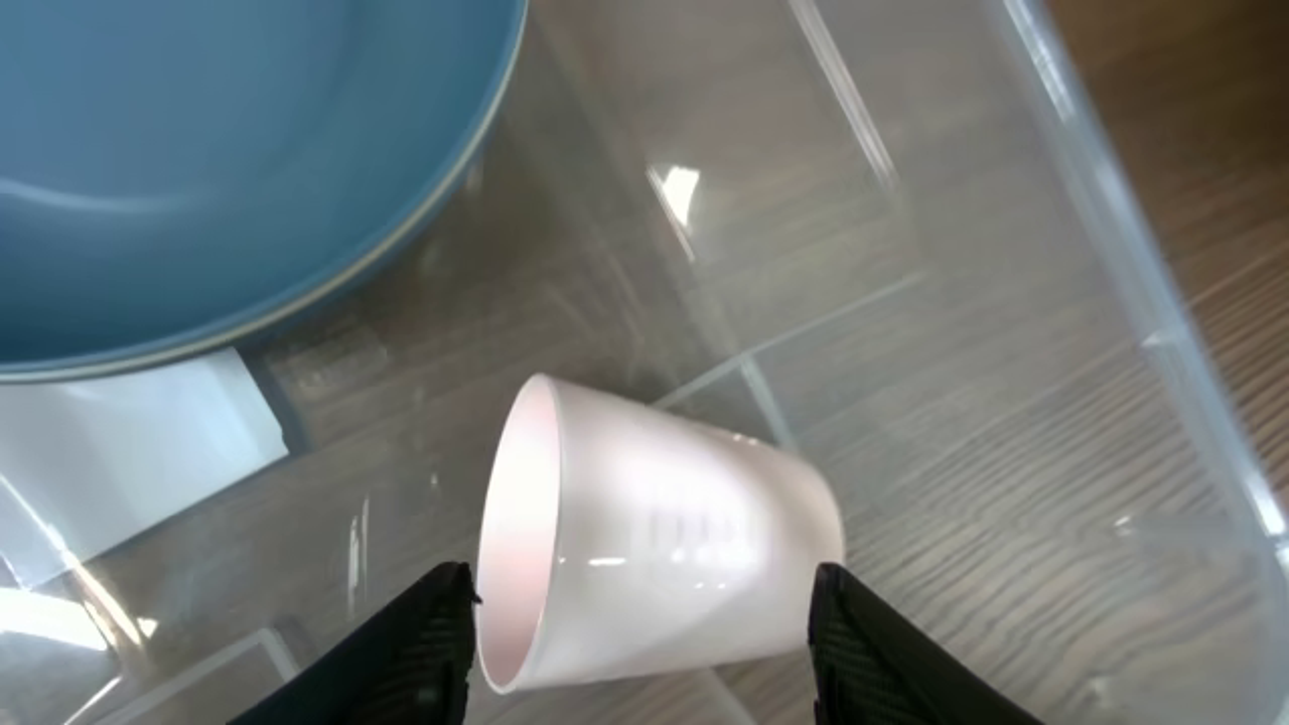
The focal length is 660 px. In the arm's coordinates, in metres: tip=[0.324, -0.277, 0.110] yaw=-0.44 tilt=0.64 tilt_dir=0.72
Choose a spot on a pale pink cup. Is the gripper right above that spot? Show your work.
Pale pink cup: at (665, 524)
Spot straight below the gripper: (591, 558)
Offset right in the picture ≈ 0.016 m
Offset up in the picture ≈ 0.005 m
Picture right, in the arm's axes = (cos(yaw), sin(yaw)) = (cos(-0.44), sin(-0.44)) = (0.905, -0.426)
Picture up, in the arm's axes = (-sin(yaw), cos(yaw)) = (0.426, 0.905)
Move = offset right · picture right + offset up · picture up = 0.016 · (0.905, -0.426) + 0.005 · (0.426, 0.905) = (0.017, -0.002) m
New position = tip + move = (0.324, -0.277) + (0.017, -0.002) = (0.341, -0.279) m
Length of the move = √(0.017² + (-0.002)²) = 0.017 m
Lined up (within 0.02 m)? 0.017 < 0.02, so yes
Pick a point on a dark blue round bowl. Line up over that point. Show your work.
Dark blue round bowl: at (244, 133)
Spot straight below the gripper: (591, 558)
Offset right in the picture ≈ -0.084 m
Offset up in the picture ≈ 0.103 m
Picture right, in the arm's axes = (cos(yaw), sin(yaw)) = (cos(-0.44), sin(-0.44)) = (0.905, -0.426)
Picture up, in the arm's axes = (-sin(yaw), cos(yaw)) = (0.426, 0.905)
Move = offset right · picture right + offset up · picture up = -0.084 · (0.905, -0.426) + 0.103 · (0.426, 0.905) = (-0.032, 0.129) m
New position = tip + move = (0.324, -0.277) + (-0.032, 0.129) = (0.292, -0.148) m
Length of the move = √((-0.032)² + 0.129²) = 0.133 m
Lined up before moving (within 0.02 m)? 0.133 ≥ 0.02, so no
